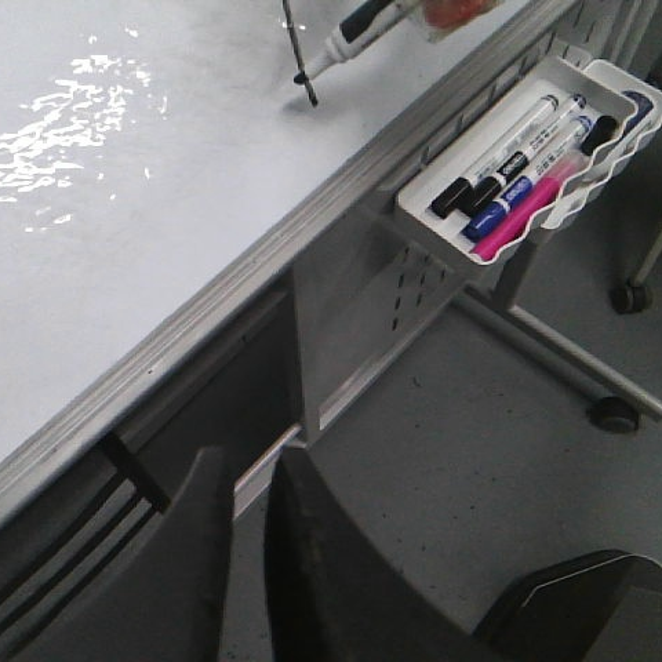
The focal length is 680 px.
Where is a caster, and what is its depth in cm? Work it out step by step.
Position in the image: (615, 415)
Opposite edges: (613, 396), (613, 433)
Apparent size = 433 − 396 = 37 px
Real size ≈ 5.9 cm
Distance = focal length × real size ÷ apparent size = 680 × 5.9 ÷ 37 = 108.4 cm
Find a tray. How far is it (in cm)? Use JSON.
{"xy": [559, 62], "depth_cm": 54.1}
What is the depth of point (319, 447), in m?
1.113
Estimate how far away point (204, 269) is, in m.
0.304
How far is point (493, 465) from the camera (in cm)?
106.9
